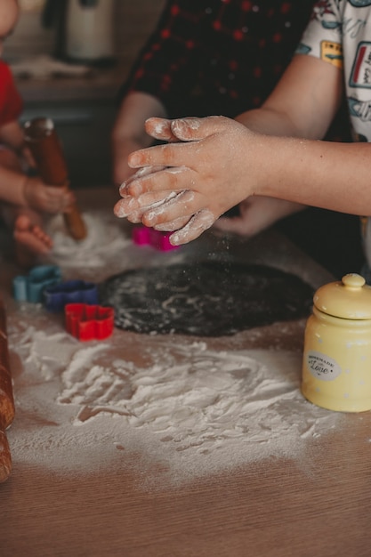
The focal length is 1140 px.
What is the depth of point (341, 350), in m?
1.208
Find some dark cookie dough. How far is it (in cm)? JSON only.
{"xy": [205, 297], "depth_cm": 147.7}
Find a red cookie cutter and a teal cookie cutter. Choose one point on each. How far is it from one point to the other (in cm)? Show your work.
Red cookie cutter: pixel (89, 321), depth ≈ 138.4 cm
Teal cookie cutter: pixel (36, 283), depth ≈ 149.4 cm
Difference in the image plane ≈ 9.2 cm
Depth difference = 149.4 - 138.4 = 11.0 cm
Distance = sqrt(difference in the image plane^2 + depth difference^2) = sqrt(9.2^2 + 11.0^2) = 14.3 cm
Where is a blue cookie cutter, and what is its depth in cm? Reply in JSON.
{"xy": [69, 294], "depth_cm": 146.6}
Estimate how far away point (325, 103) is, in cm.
148.0
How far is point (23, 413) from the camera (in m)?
1.238
